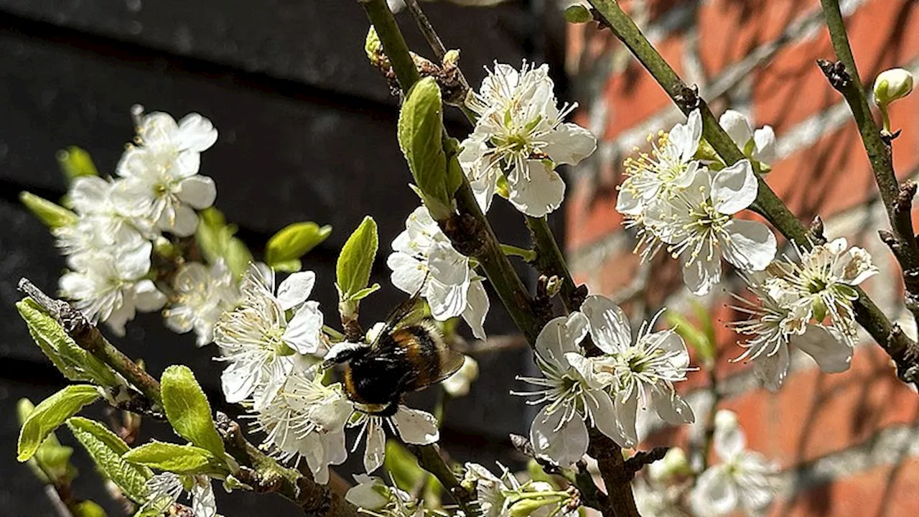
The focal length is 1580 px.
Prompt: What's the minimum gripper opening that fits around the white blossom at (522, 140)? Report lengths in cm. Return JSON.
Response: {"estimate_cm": 2.6}

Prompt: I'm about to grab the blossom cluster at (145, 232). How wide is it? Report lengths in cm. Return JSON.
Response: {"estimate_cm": 4.3}

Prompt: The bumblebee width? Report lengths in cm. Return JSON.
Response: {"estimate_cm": 1.2}

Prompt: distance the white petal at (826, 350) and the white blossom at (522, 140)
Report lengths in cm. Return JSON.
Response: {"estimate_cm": 6.6}

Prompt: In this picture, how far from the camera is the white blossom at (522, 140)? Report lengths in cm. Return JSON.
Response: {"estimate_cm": 27.5}

